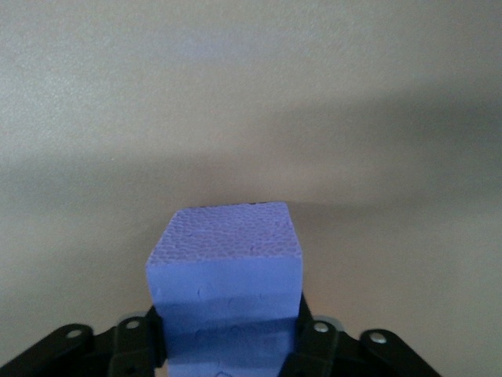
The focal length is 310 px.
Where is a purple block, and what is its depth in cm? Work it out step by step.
Pixel: (223, 265)
Endpoints: (152, 297), (301, 287)
Size in the image = √((301 − 152)² + (297 − 287)²) = 149 px
True size ≈ 5.7 cm
Distance from the camera = focal length × true size ÷ size in the image = 310 × 5.7 ÷ 149 = 11.9 cm
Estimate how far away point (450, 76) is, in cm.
15.0
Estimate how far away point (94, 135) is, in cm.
15.0
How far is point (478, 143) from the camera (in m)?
0.160
